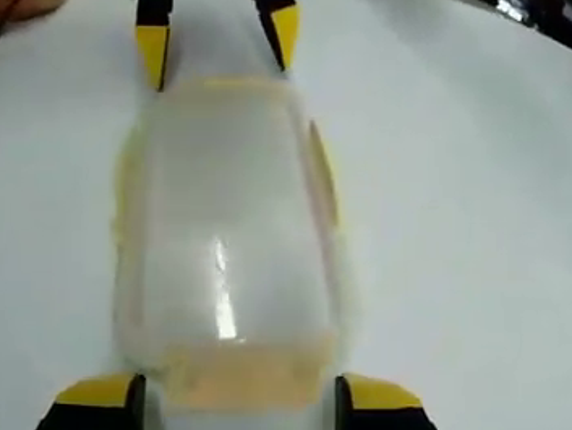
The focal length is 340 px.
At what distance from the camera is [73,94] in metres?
0.220

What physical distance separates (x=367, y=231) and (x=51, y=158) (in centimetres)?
20.2

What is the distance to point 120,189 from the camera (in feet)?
0.585

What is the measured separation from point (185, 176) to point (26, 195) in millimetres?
103

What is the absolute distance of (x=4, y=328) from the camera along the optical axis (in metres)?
0.124

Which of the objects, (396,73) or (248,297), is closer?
(248,297)

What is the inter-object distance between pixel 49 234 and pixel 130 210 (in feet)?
0.164

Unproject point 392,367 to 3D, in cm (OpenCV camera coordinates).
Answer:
(5.4, 7.1, 14.8)

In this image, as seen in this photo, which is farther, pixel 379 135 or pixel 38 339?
pixel 379 135

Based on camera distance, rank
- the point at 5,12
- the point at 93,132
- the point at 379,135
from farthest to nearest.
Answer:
the point at 5,12, the point at 379,135, the point at 93,132

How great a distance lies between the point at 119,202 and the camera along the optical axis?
17.4 centimetres

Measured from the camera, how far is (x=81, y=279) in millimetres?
147

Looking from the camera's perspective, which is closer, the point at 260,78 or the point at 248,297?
the point at 248,297

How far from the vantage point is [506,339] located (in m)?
0.162

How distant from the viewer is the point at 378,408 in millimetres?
83

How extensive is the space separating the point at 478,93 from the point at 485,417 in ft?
0.953

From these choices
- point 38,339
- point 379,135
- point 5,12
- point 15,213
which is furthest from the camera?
point 5,12

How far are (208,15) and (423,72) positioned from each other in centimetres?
22.0

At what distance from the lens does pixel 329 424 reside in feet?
0.428

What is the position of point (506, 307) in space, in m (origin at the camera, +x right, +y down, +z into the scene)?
(0.137, 0.053, 0.173)

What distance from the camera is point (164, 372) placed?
0.131m

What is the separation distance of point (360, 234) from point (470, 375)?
100 mm

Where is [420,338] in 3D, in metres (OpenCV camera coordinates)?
(0.070, 0.060, 0.157)
